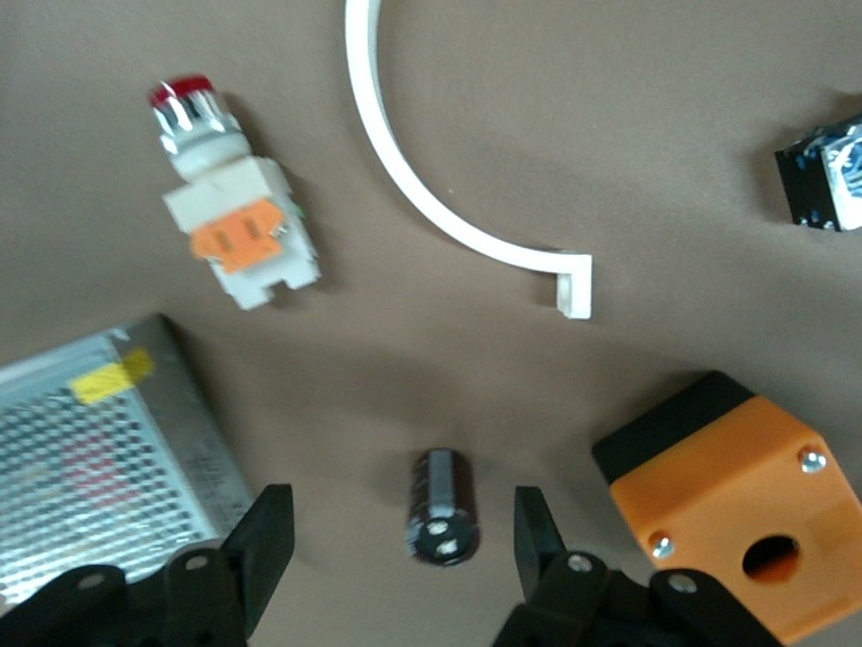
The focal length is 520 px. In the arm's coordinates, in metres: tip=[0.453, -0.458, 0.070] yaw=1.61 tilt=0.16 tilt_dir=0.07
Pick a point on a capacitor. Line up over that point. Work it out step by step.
Capacitor: at (445, 506)
Going straight down, the gripper lands at: (411, 423)
Gap right in the picture ≈ 0.013 m
Gap up in the picture ≈ -0.014 m
Picture right, in the arm's axes = (cos(yaw), sin(yaw)) = (cos(1.61), sin(1.61)) = (-0.039, 0.999)
Picture up, in the arm's axes = (-sin(yaw), cos(yaw)) = (-0.999, -0.039)
Move = gap right × picture right + gap up × picture up = 0.013 × (-0.039, 0.999) + (-0.014) × (-0.999, -0.039) = (0.013, 0.014) m
New position = tip + move = (0.453, -0.458) + (0.013, 0.014) = (0.466, -0.444) m
Distance to move = √(0.013² + 0.014²) = 0.019 m
Lined up already (within 0.02 m)? 0.019 < 0.02, so yes
